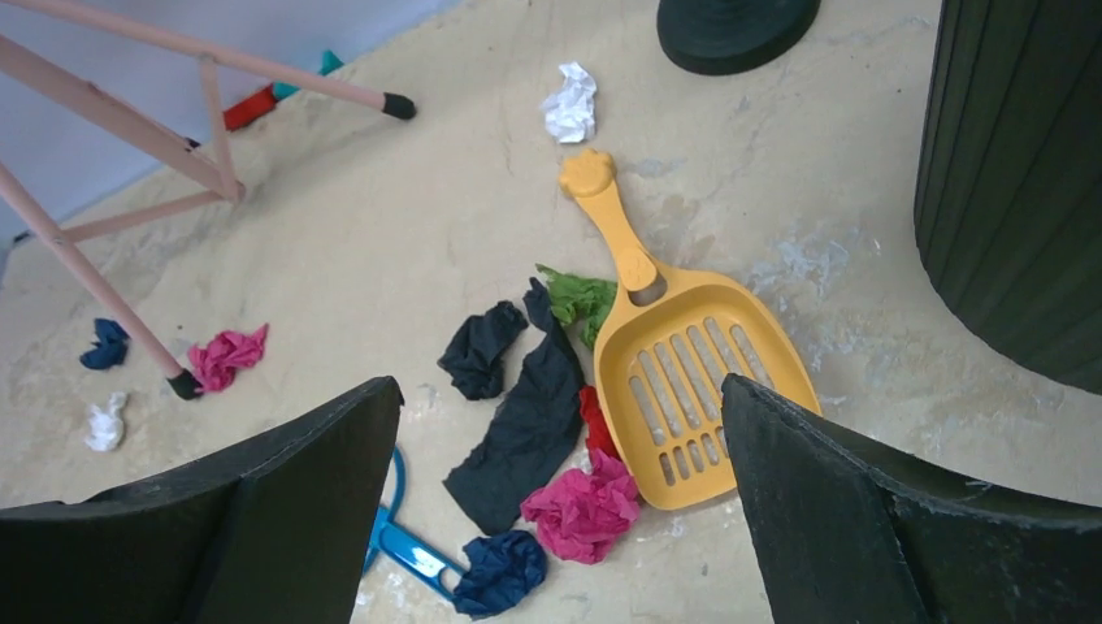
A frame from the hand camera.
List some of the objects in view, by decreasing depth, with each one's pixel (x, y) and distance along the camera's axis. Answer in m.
1. red plastic object: [261, 103], 0.585 m
2. blue plastic tool: [330, 61], 0.583 m
3. dark blue crumpled cloth: [111, 349], 0.547 m
4. white crumpled paper: [107, 425], 0.513 m
5. black round base: [185, 385], 0.477 m
6. pink crumpled cloth: [215, 365], 0.468 m
7. white crumpled paper: [569, 117], 0.402 m
8. black cloth: [472, 356], 0.369 m
9. blue plastic tool: [387, 537], 0.369 m
10. green crumpled cloth: [575, 298], 0.353 m
11. black cloth: [538, 423], 0.339 m
12. yellow litter scoop: [668, 341], 0.334 m
13. red cloth: [599, 437], 0.317 m
14. dark blue crumpled cloth: [504, 567], 0.315 m
15. pink crumpled cloth: [578, 516], 0.281 m
16. black ribbed bin: [1009, 200], 0.180 m

